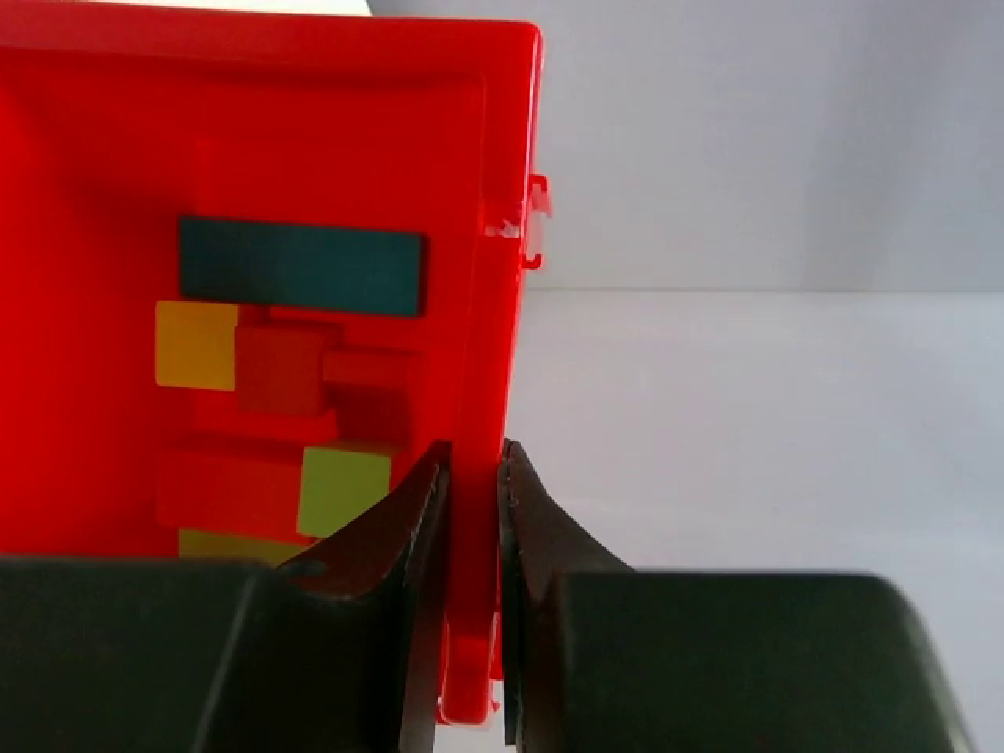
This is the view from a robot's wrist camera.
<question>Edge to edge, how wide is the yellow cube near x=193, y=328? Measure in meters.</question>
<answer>Somewhere near 0.022 meters.</answer>
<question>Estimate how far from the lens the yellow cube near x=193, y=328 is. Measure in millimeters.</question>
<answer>About 179 millimeters.</answer>
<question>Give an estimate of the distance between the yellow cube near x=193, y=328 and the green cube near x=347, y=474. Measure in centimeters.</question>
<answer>Roughly 6.2 centimeters in a straight line.</answer>
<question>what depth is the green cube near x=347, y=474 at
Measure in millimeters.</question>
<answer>I'd say 183 millimeters.</answer>
